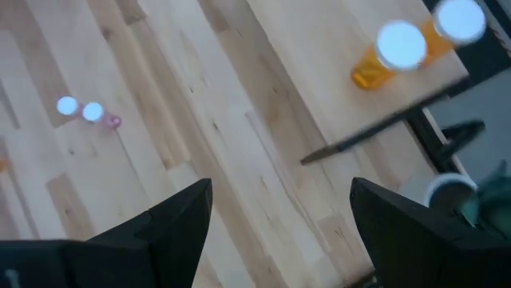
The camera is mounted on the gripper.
**Side offset from my fingertips to the small bottle @ (396, 54), in millimetres?**
113 to the right

**what's the forward distance to the small bottle @ (396, 54) from the fingertips along the approach axis
I need it in millimetres.**
149

**In the gripper's own coordinates, how far up or down is the small bottle @ (396, 54) from its approach axis, in millimetres?**
50 up

